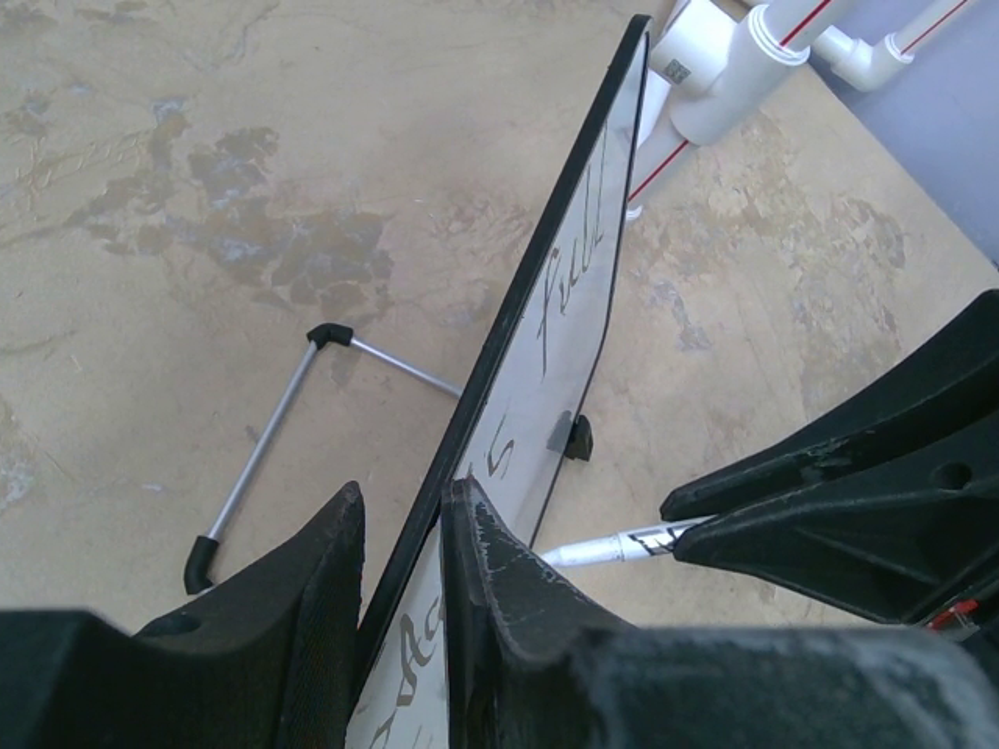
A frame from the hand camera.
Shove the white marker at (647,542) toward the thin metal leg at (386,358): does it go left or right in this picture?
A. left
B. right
A. left
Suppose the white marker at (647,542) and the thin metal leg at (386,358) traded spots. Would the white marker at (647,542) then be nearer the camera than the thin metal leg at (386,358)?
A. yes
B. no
B. no
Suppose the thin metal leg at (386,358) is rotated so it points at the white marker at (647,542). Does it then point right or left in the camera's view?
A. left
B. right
B. right
